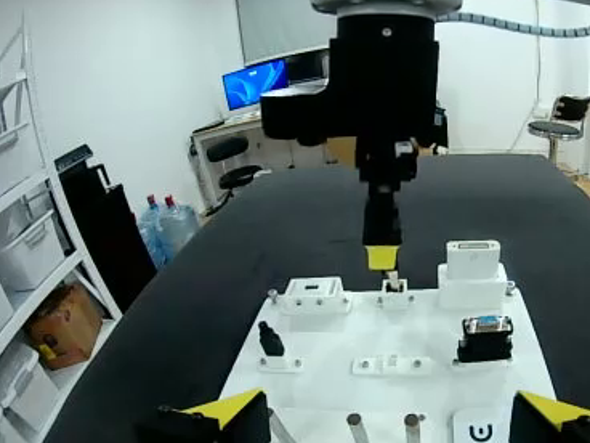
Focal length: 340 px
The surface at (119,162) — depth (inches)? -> 80.6 inches
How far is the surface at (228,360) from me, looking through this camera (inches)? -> 11.3 inches
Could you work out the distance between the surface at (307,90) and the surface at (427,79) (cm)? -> 7.4 centimeters
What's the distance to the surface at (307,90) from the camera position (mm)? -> 205 millimeters
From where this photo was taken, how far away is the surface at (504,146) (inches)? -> 100.9 inches
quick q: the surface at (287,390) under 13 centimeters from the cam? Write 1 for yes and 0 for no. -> 0
